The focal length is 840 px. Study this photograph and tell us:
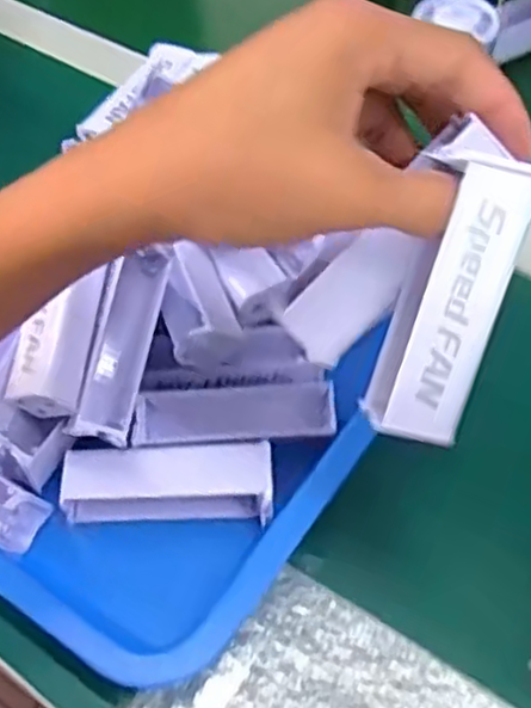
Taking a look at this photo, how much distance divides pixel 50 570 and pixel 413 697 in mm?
175

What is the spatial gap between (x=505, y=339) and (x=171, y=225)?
23.3cm

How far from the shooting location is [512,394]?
435 millimetres

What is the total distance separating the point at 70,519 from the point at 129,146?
8.39 inches

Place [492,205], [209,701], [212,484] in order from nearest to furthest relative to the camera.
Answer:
[492,205], [209,701], [212,484]

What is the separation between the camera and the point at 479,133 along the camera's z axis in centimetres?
30.7

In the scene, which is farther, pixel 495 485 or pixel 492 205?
pixel 495 485

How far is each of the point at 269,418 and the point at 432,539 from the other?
4.06 inches

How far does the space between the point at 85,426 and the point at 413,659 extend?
18.1 cm

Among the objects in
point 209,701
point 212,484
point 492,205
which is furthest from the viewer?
point 212,484

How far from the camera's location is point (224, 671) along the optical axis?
367 mm

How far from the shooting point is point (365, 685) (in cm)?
36.4

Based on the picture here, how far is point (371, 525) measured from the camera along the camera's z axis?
432 mm

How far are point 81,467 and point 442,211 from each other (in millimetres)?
215

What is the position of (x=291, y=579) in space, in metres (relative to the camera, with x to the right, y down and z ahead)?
(0.012, 0.106, 0.394)

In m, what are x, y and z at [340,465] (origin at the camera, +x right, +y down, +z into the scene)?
(0.035, 0.052, 0.396)

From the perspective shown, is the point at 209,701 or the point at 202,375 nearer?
the point at 209,701

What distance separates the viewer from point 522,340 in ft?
1.42

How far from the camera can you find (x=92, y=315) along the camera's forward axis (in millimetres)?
401

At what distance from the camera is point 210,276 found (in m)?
0.43

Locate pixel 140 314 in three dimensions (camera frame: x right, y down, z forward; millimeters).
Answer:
(-65, -20, 430)

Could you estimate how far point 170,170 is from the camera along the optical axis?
25.4 centimetres
